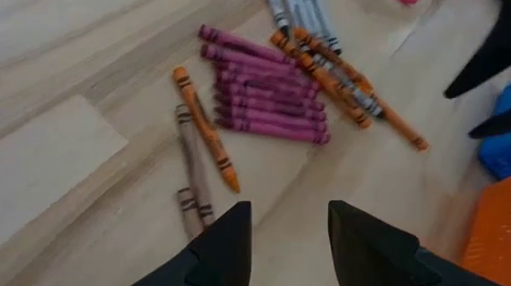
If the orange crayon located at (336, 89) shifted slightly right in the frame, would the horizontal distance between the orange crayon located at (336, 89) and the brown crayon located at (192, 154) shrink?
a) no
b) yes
a
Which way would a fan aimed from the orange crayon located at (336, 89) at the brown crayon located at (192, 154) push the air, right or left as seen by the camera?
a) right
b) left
b
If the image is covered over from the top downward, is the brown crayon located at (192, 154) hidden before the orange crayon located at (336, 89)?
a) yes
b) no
b
